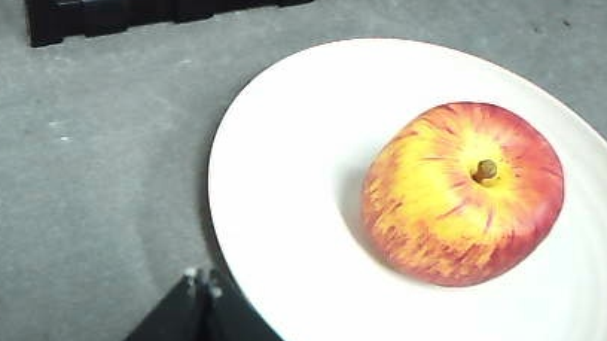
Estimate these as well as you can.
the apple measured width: 77 millimetres.
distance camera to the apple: 249 millimetres.
